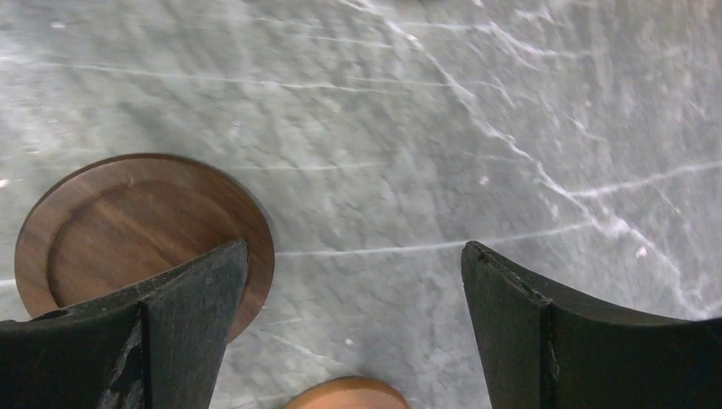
How long is a straight line from the fingertips to the dark brown coaster at [146, 209]?
Answer:
81 millimeters.
How long is a straight line from the fingertips to the orange-brown coaster at [349, 392]?
Answer:
88 millimeters.
